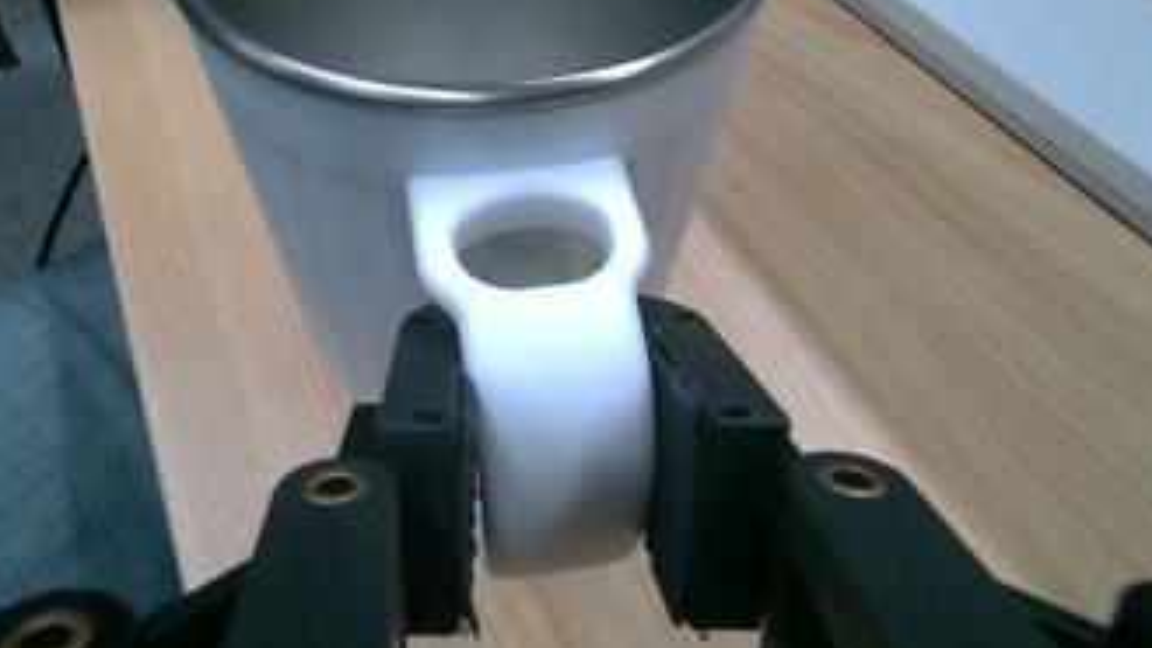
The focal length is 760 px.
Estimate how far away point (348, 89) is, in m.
0.079
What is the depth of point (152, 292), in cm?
19.6
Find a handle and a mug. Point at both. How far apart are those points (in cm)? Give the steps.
Handle: pixel (551, 334), depth ≈ 7.9 cm
Mug: pixel (425, 162), depth ≈ 8.6 cm
Gap across the image ≈ 2.3 cm
Depth gap = 8.6 - 7.9 = 0.7 cm
Straight-line distance = √(gap across the image² + depth gap²) = √(2.3² + 0.7²) = 2.4 cm
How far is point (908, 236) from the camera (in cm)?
20.1
